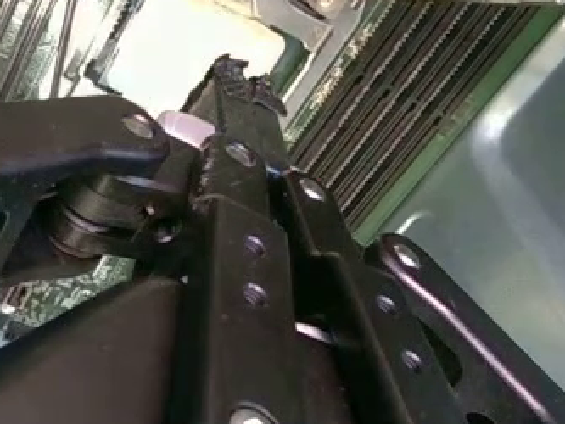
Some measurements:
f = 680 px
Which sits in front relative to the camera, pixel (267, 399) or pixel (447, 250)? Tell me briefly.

That would be pixel (267, 399).

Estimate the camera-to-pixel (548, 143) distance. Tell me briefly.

It's 20.3cm away.

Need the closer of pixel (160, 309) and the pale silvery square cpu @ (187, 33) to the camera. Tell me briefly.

Closer: pixel (160, 309)

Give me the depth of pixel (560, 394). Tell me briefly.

The camera is 10.8cm from pixel (560, 394).

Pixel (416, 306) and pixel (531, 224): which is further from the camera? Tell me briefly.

Looks like pixel (531, 224).

